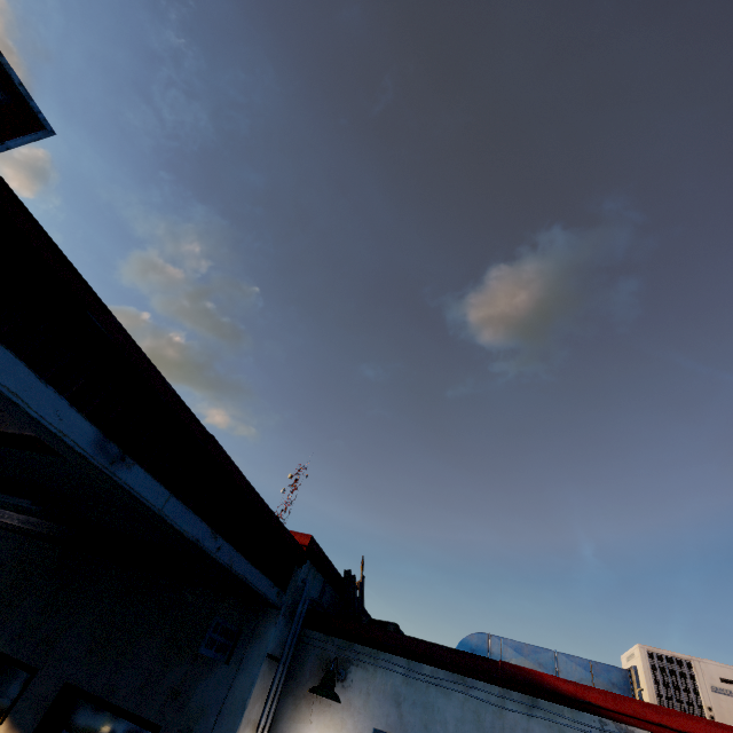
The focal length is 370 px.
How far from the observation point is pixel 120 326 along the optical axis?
272 cm

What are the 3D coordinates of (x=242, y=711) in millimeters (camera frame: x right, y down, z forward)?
(-1510, 4196, 4453)

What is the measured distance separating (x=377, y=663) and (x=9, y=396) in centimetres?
558

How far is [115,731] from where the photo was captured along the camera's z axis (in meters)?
4.61

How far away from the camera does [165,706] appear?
4648 millimetres

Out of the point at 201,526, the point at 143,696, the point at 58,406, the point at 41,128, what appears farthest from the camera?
the point at 143,696

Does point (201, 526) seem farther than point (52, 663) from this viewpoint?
No

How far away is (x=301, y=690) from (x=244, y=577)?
2.31 meters

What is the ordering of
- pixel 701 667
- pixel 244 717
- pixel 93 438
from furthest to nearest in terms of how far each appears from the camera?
pixel 701 667 > pixel 244 717 > pixel 93 438

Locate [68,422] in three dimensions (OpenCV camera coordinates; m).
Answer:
(-2.02, 0.38, 2.48)

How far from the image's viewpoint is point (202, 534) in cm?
368

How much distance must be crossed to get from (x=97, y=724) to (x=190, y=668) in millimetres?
1248

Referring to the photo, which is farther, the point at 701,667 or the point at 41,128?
the point at 701,667

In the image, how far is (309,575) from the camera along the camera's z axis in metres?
5.96

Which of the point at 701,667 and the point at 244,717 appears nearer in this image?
the point at 244,717

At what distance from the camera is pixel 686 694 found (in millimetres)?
5066

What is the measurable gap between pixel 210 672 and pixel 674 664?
652 cm

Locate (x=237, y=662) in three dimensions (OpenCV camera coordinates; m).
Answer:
(-1.70, 3.90, 4.83)

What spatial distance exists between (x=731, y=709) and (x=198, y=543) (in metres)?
7.20

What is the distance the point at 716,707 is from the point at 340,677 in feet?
16.6

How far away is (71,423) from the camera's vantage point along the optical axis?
2.50m

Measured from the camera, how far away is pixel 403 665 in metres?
5.16

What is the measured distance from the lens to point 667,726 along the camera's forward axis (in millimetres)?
4219
